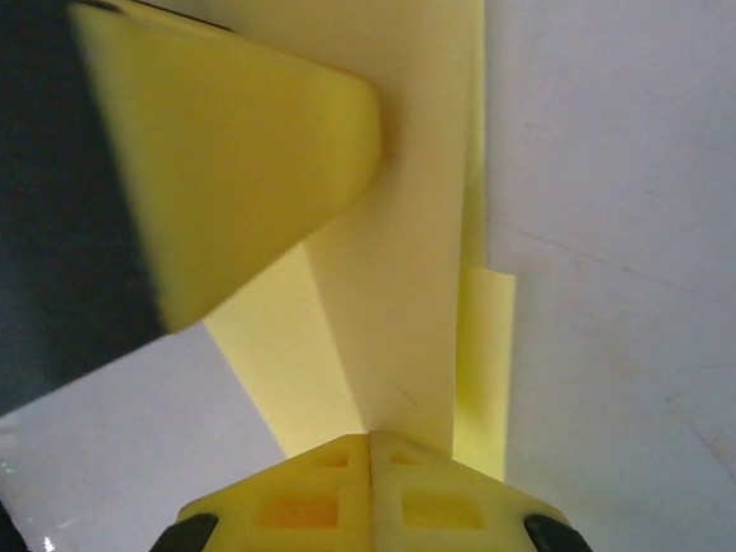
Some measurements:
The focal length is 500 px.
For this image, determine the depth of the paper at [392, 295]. 93 mm, roughly.
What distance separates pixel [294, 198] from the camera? 65 mm or so.
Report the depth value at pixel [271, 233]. Depth: 64 mm.
